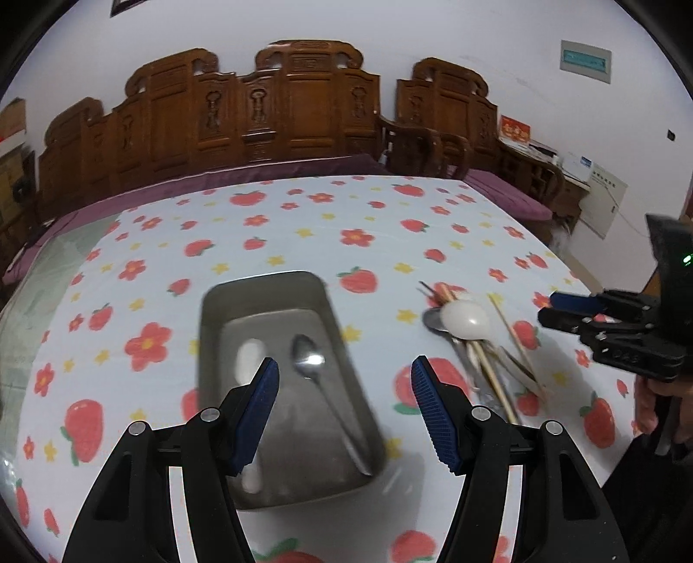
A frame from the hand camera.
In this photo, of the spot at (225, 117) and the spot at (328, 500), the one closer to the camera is the spot at (328, 500).
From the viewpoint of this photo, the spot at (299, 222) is 45 centimeters away.
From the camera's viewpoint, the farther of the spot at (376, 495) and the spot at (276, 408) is the spot at (276, 408).
